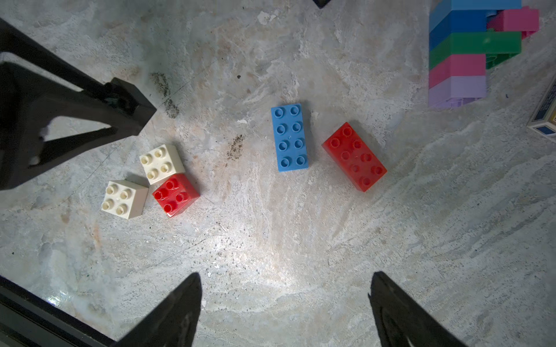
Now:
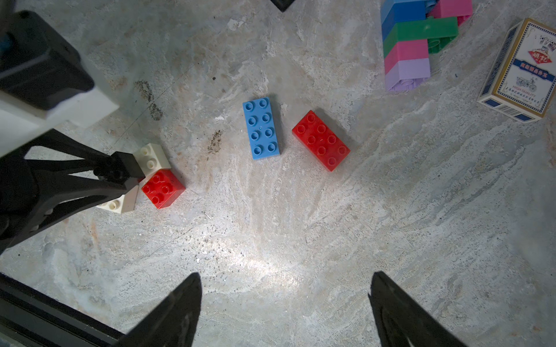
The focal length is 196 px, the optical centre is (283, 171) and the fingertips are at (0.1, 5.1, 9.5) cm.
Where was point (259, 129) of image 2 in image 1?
[288, 138]
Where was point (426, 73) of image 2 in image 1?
[482, 93]
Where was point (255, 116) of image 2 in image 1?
[284, 124]
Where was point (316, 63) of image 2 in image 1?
[353, 69]
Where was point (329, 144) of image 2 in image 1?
[364, 162]
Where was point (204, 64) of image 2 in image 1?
[228, 59]
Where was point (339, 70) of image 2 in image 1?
[378, 80]
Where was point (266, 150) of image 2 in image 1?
[295, 163]
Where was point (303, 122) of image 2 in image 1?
[337, 135]
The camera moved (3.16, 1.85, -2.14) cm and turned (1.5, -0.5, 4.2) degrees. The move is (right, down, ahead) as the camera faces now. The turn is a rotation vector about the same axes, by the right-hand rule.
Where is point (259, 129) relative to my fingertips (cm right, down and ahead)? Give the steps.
Same point in image 1: (288, 138)
Lens distortion: small
Without the rotation = (288, 138) rotated by (-1.5, 0.5, -4.2) degrees = (287, 143)
Shift in x = 287 - 259 = 28 px
Pixels from centre = 287 - 283 = 4 px
Depth = (focal length * move right - pixels from centre * move ahead) / shift = (196 * 3.16 - 4 * (-2.14)) / 28 = (619.36 - (-8.56)) / 28 = 627.92 / 28 = 22.4 cm
Right of the camera ≈ -2.7 cm
Down from the camera ≈ -4.5 cm
From the fingertips = (right, down, depth) - fingertips = (-2.7, -4.5, 22.4) - (0.1, 5.1, 9.5) = (-2.8, -9.6, 12.9) cm
Is that point where the fingertips would close? no
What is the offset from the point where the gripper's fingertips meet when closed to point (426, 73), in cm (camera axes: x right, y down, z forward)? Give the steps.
Same point in image 1: (482, 93)
Lens distortion: small
Without the rotation = (482, 93) rotated by (-1.5, 0.5, -4.2) degrees = (477, 84)
Shift in x = 477 - 426 = 51 px
Pixels from centre = 477 - 283 = 194 px
Depth = (focal length * move right - pixels from centre * move ahead) / shift = (196 * 3.16 - 194 * (-2.14)) / 51 = (619.36 - (-415.16)) / 51 = 1034.52 / 51 = 20.3 cm
Right of the camera ≈ 14.9 cm
Down from the camera ≈ -9.5 cm
From the fingertips = (right, down, depth) - fingertips = (14.9, -9.5, 20.3) - (0.1, 5.1, 9.5) = (14.8, -14.6, 10.8) cm
Is that point where the fingertips would close? no
